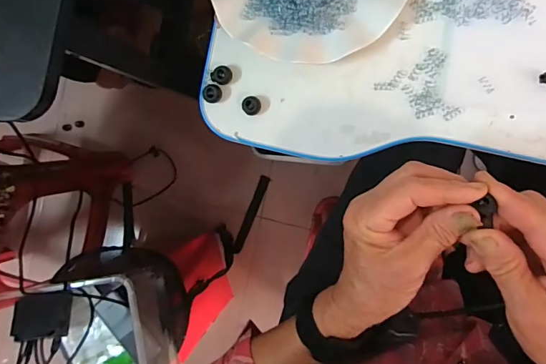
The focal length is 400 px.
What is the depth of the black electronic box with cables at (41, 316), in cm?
70.7
